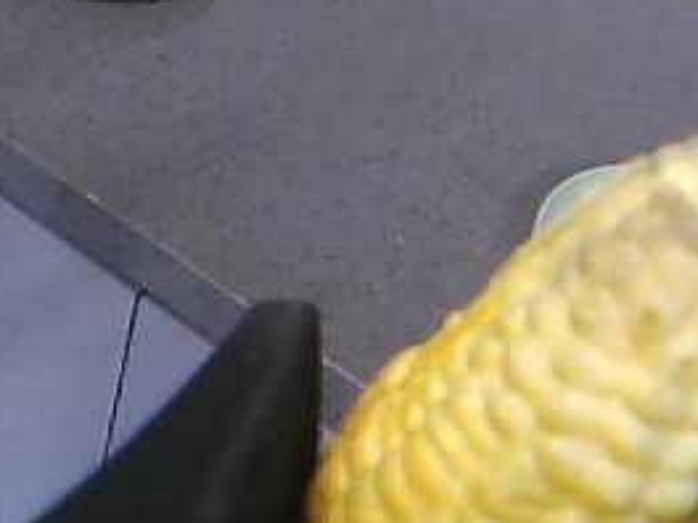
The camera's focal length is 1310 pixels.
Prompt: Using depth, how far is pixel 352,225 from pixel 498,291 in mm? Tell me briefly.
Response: Going straight from pixel 352,225 to pixel 498,291 covers 723 millimetres.

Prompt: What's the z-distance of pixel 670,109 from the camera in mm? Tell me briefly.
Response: The camera sees pixel 670,109 at a depth of 992 millimetres.

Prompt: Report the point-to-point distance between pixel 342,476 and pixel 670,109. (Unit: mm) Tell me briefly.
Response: The straight-line distance between pixel 342,476 and pixel 670,109 is 925 millimetres.

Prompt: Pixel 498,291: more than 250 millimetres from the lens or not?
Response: no

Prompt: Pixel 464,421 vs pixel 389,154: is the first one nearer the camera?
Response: yes

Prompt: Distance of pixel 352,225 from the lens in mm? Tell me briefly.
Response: Pixel 352,225 appears at a camera distance of 830 millimetres.

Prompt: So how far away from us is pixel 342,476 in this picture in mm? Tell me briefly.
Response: The depth of pixel 342,476 is 110 millimetres.

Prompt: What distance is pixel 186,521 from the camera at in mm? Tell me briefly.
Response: Seen from the camera, pixel 186,521 lies at a depth of 85 millimetres.

